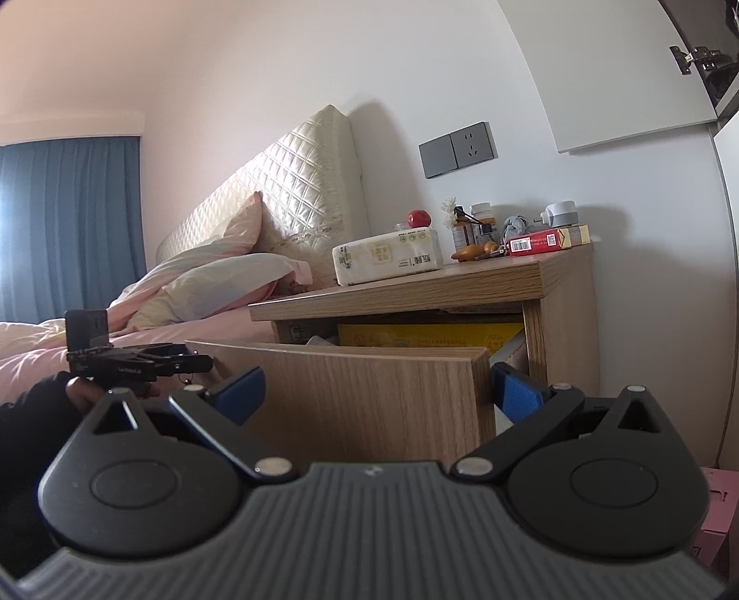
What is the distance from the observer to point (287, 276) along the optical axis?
0.695 m

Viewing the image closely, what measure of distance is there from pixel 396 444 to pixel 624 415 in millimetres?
97

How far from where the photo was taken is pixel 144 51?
6.008 feet

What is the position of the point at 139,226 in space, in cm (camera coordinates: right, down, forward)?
(-211.1, -52.2, 254.1)

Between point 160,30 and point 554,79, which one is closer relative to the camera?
point 554,79

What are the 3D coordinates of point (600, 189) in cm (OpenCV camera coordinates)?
(41.2, -17.4, 51.3)

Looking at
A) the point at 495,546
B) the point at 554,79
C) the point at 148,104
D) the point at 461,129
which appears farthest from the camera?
the point at 148,104

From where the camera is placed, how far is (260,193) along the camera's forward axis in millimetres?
956

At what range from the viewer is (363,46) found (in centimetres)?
79.3

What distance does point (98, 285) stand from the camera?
2.196 meters

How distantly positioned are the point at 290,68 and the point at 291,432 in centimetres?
119.2

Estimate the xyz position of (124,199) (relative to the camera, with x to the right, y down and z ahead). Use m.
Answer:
(-2.249, -0.764, 2.433)

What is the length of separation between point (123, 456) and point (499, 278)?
0.226 metres

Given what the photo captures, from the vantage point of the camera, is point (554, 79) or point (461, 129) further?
point (461, 129)

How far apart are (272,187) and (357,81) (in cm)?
38.2

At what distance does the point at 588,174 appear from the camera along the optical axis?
522 mm

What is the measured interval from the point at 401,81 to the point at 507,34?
29.3cm

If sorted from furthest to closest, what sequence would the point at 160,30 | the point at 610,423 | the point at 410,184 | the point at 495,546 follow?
the point at 160,30
the point at 410,184
the point at 610,423
the point at 495,546

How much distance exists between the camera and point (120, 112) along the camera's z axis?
2.279 meters

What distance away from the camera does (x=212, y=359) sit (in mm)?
302

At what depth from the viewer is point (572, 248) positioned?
308mm

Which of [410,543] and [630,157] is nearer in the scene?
[410,543]

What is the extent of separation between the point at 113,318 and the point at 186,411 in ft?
2.178
